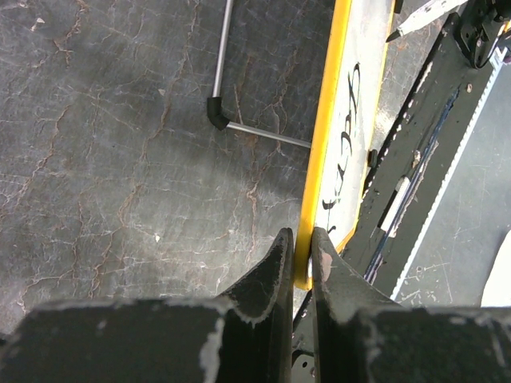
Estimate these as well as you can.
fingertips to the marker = 12 centimetres
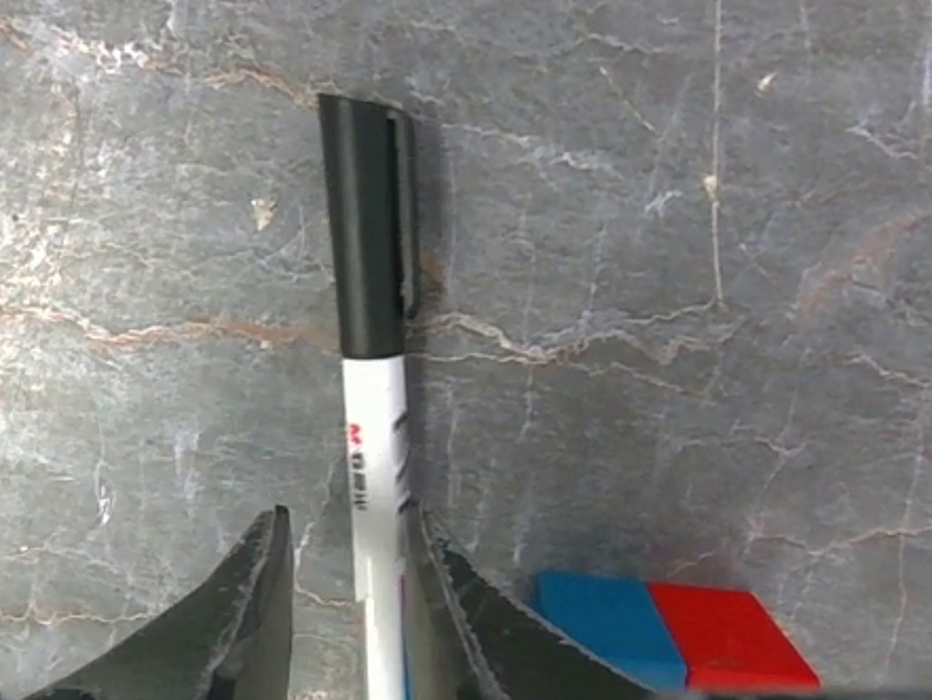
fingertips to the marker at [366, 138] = 6 centimetres
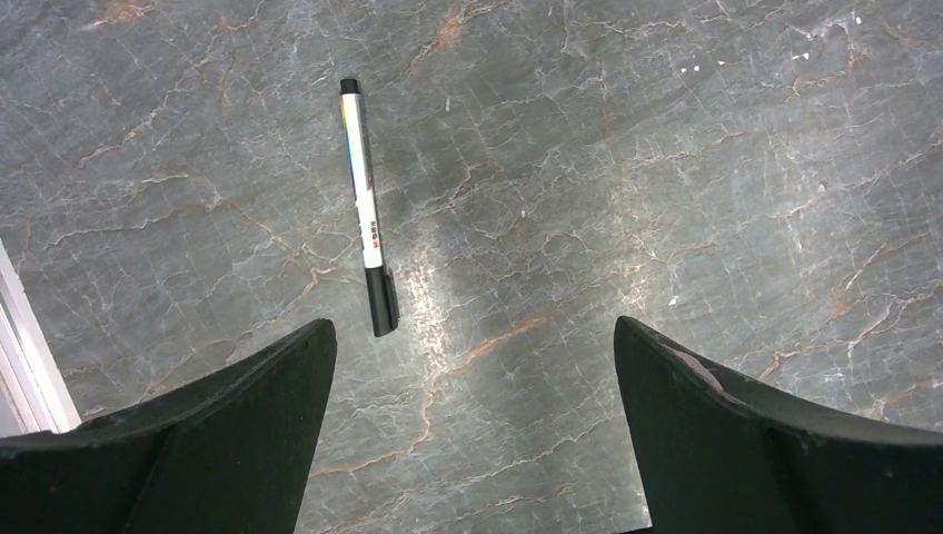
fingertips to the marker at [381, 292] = 14 centimetres
